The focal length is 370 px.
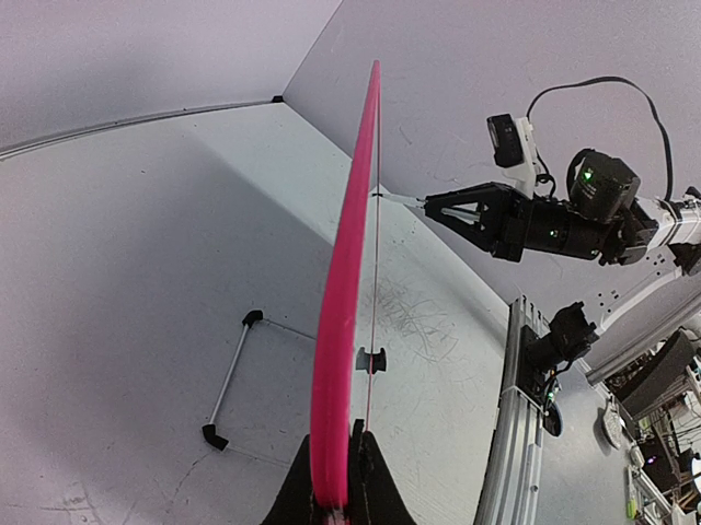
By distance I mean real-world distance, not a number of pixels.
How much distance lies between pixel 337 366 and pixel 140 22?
543 mm

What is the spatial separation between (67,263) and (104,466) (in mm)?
197

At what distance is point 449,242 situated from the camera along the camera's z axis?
2.641 ft

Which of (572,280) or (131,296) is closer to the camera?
(131,296)

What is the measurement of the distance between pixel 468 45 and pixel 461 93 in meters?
0.104

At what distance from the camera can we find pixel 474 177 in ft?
2.441

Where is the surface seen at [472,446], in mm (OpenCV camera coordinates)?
(176, 257, 435)

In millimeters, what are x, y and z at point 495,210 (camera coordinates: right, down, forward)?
(157, -46, 355)

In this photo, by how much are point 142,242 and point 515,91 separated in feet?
2.292

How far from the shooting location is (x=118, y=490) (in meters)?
0.207

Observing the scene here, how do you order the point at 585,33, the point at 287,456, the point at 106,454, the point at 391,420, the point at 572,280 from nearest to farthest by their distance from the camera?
the point at 106,454 < the point at 287,456 < the point at 391,420 < the point at 585,33 < the point at 572,280

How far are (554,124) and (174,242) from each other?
70.1 centimetres

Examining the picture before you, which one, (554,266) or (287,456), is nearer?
(287,456)

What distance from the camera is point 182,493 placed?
234 millimetres

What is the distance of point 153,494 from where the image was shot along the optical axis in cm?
22.1

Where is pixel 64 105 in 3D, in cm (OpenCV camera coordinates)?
(-37.5, -20.4, 37.9)

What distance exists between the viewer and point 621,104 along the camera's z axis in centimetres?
54.5

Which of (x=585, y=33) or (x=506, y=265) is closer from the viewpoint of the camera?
(x=585, y=33)

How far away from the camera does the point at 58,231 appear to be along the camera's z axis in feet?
1.021

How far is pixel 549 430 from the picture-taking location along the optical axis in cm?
54.0

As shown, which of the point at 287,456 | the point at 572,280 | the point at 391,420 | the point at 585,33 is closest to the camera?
the point at 287,456

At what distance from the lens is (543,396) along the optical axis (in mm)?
579

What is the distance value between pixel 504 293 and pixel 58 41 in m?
0.929
